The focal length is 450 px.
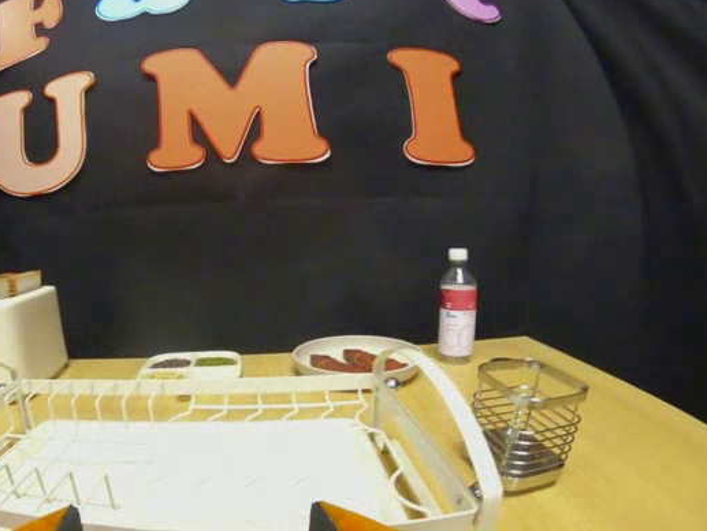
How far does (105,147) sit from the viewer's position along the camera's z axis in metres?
0.78

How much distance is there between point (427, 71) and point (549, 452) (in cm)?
84.4

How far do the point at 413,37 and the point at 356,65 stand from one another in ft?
0.57

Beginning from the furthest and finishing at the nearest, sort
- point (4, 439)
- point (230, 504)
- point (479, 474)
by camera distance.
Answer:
point (4, 439) > point (230, 504) > point (479, 474)

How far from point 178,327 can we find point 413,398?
508 millimetres

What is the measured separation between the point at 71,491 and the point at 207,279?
0.60m

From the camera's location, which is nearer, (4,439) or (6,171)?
(4,439)

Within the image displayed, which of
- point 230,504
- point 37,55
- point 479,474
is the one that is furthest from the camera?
point 37,55

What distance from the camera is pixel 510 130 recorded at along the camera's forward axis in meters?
0.92

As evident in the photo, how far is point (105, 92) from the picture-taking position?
0.77 metres

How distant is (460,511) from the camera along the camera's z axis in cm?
20.7

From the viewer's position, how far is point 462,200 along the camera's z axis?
2.972 feet

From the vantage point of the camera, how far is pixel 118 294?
79.9 centimetres

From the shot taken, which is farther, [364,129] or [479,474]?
[364,129]

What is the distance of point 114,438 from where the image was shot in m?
0.37

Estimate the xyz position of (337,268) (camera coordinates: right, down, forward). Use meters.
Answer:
(-0.031, 0.007, 0.867)

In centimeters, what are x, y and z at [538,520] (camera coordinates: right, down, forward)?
(16.2, 19.9, 26.6)

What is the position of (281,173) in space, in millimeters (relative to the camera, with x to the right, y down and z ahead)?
(-129, -204, 841)

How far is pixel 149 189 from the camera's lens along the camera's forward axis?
2.622 ft

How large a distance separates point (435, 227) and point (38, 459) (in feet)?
2.63

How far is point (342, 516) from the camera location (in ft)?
0.40

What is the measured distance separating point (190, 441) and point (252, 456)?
0.238 feet
